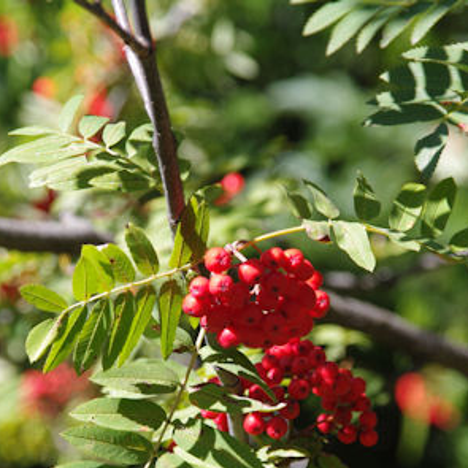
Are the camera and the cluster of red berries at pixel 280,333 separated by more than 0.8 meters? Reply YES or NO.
NO
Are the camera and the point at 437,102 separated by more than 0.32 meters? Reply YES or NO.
YES
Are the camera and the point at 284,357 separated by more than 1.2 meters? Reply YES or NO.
NO
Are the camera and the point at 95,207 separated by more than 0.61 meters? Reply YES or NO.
YES
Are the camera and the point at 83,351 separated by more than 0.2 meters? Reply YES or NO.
YES
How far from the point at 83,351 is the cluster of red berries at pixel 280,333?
2.9 inches
